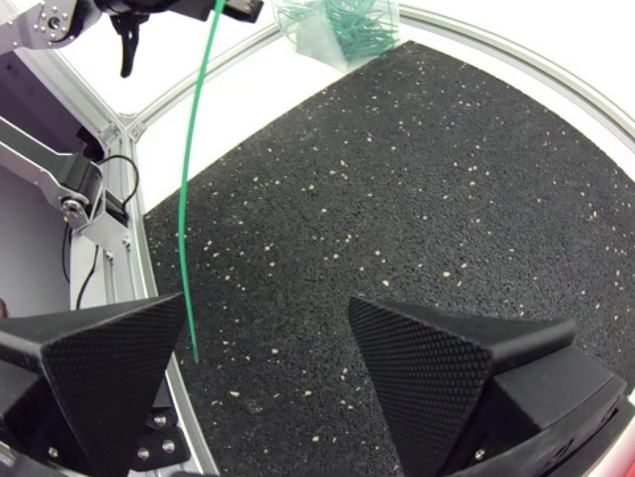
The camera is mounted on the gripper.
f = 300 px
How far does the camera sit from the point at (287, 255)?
Roughly 32.5 centimeters.
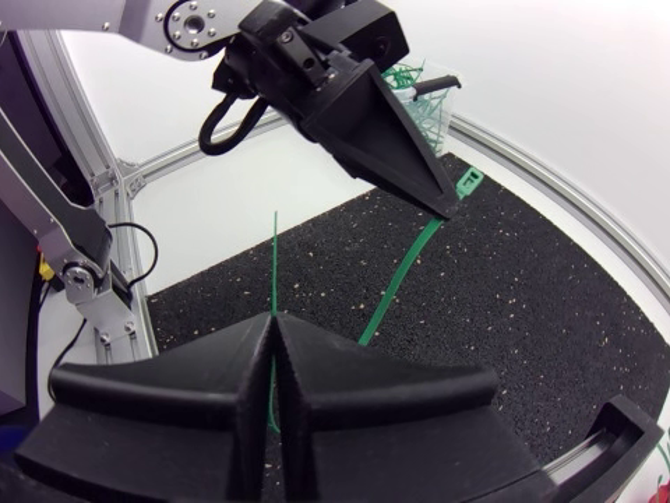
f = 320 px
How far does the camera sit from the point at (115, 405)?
Roughly 3.4 centimeters.
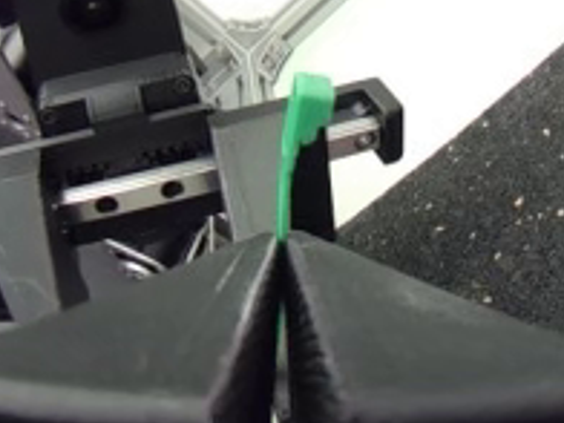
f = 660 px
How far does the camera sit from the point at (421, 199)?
Roughly 48.4 centimeters.
